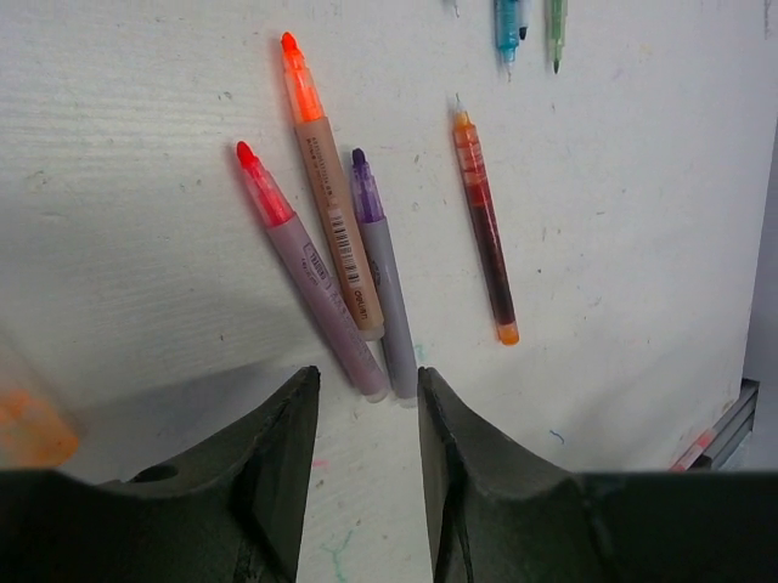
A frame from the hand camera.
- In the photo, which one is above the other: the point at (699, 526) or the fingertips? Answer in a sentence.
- The fingertips appear above the point at (699, 526) in the photo.
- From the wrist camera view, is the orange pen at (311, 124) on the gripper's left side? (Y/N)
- Y.
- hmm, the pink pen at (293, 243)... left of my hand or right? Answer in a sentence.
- Compared with the jaws, the pink pen at (293, 243) is off to the left.
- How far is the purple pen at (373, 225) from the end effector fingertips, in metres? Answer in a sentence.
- The gap from the gripper tips to the purple pen at (373, 225) is around 0.05 m.
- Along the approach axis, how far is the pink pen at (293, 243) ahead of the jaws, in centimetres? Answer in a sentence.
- Along the gripper's pointing direction, the pink pen at (293, 243) lies ahead of the fingertips by 3 cm.
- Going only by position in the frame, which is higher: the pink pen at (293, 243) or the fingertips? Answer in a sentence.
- The pink pen at (293, 243) is higher in the frame.
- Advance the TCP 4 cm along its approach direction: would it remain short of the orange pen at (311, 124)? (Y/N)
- Y.
